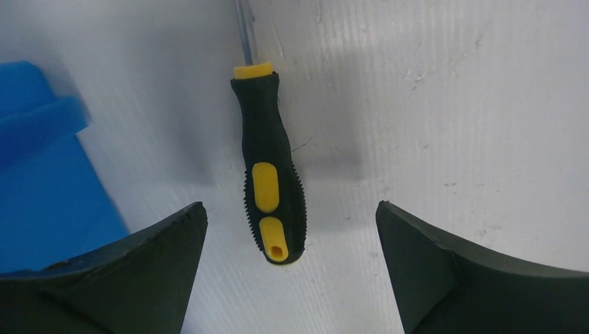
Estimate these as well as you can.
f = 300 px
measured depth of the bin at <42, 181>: 12.0 cm
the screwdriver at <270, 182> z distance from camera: 13.8 cm
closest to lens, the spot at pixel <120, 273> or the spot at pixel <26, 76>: the spot at pixel <120, 273>
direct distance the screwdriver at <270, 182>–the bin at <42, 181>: 9.2 cm
